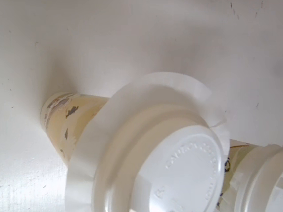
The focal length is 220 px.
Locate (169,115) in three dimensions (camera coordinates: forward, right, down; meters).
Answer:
(0.140, 0.015, 0.006)

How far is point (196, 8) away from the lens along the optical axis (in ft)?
1.262

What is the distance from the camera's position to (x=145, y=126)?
0.134 m

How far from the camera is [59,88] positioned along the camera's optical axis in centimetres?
25.9

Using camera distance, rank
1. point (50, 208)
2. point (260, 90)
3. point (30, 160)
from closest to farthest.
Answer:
point (30, 160) → point (50, 208) → point (260, 90)

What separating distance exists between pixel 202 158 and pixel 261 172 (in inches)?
3.94

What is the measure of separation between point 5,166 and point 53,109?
0.089 metres

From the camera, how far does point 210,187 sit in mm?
171

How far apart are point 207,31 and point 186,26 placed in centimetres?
5.2

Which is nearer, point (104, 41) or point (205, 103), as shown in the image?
point (205, 103)

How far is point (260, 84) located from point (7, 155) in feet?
1.724

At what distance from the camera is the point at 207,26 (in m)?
0.409

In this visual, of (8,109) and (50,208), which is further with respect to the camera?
(50,208)

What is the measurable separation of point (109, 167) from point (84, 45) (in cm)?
18.6

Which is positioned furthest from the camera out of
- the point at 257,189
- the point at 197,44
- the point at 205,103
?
the point at 197,44

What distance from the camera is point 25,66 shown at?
0.758 ft

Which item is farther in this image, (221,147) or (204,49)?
(204,49)

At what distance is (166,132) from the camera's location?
13.3cm

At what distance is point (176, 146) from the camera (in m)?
0.137

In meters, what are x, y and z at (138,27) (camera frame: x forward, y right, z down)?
(0.319, -0.007, -0.101)

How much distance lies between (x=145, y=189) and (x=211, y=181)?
62 mm

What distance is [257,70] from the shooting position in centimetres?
53.1

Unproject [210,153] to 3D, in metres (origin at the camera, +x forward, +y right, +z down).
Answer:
(0.159, 0.045, 0.030)
